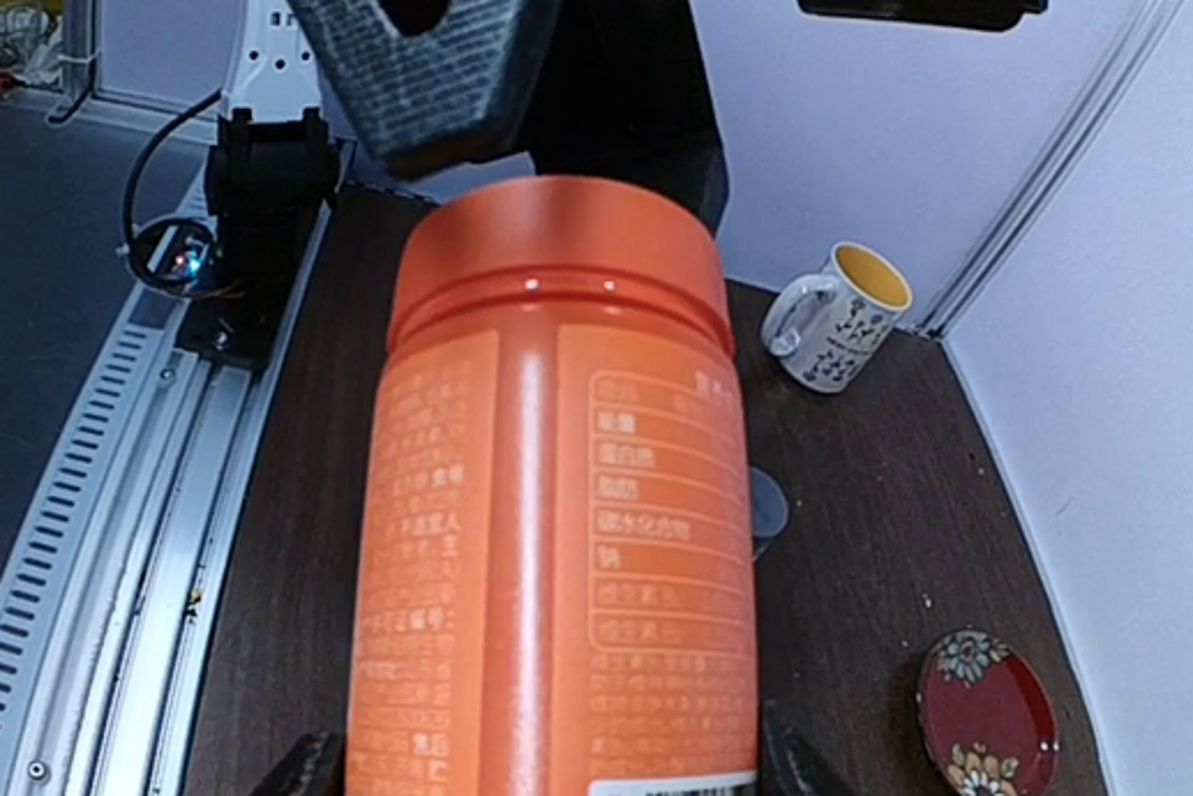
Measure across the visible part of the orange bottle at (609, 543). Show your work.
True size ≈ 4.6 cm
Edges: (363, 543), (748, 543)
Apparent size = 748 - 363 = 385 px
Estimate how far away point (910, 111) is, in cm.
72.3
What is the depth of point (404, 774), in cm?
7.2
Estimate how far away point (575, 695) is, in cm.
7.1
